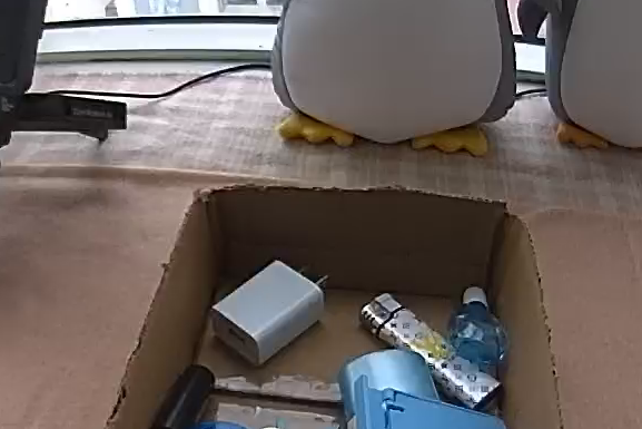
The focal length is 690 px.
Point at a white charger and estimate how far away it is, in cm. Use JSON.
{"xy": [266, 313], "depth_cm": 33.5}
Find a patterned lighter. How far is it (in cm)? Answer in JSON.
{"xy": [422, 347], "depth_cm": 32.6}
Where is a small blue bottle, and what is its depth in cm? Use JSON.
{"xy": [477, 333], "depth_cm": 31.1}
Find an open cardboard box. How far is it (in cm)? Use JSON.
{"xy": [132, 400], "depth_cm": 27.6}
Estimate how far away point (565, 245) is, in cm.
39.7
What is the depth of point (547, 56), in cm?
47.0
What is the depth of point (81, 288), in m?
0.401
